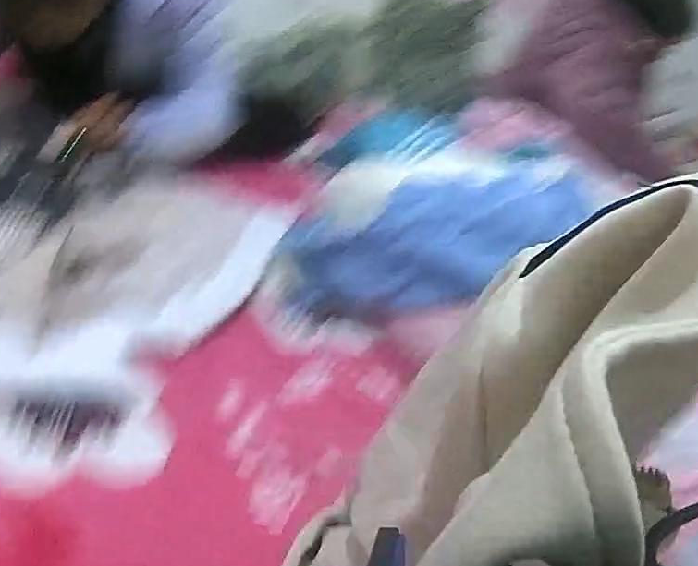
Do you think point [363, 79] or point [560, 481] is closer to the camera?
Point [560, 481].
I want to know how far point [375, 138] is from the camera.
117.0 centimetres.
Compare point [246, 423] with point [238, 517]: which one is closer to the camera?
Point [238, 517].
